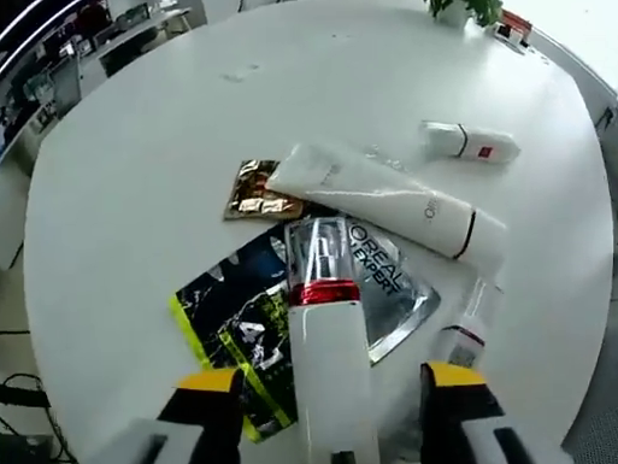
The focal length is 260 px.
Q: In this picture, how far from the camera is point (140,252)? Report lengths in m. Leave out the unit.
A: 0.191
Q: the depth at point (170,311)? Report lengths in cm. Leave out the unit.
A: 16.5
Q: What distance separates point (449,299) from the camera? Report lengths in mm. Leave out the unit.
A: 158
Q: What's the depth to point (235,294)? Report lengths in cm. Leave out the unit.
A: 16.6
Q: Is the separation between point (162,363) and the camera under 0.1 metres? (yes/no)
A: No
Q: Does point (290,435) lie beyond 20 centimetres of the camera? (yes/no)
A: No
